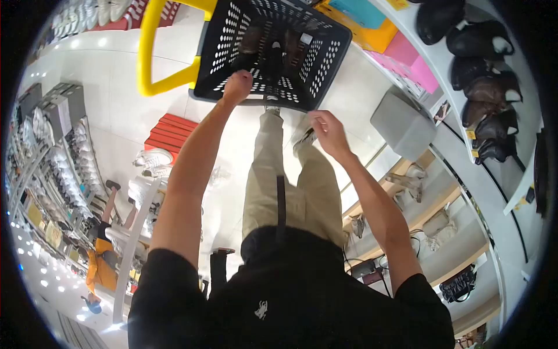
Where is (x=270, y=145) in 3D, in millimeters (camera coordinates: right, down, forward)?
(-30, -102, 697)

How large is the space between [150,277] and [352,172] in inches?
17.67

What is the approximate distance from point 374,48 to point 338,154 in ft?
2.204

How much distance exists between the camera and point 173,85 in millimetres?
320

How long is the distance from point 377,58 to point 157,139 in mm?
1377

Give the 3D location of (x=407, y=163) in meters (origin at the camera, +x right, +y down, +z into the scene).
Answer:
(0.991, -0.061, 1.099)

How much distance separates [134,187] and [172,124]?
0.498m

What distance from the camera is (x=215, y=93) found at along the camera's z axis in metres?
0.524

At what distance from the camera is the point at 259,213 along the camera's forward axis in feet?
1.706

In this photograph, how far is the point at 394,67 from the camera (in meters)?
0.647

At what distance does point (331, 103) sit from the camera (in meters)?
1.238

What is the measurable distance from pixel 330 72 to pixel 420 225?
1149 mm

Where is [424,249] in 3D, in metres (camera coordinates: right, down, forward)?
(1.104, 0.589, 0.901)

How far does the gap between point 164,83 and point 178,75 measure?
0.179 ft

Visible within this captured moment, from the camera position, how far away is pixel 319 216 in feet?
1.845

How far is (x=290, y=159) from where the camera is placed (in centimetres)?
115.1

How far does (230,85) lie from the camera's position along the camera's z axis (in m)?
0.420

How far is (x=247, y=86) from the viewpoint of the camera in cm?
46.0
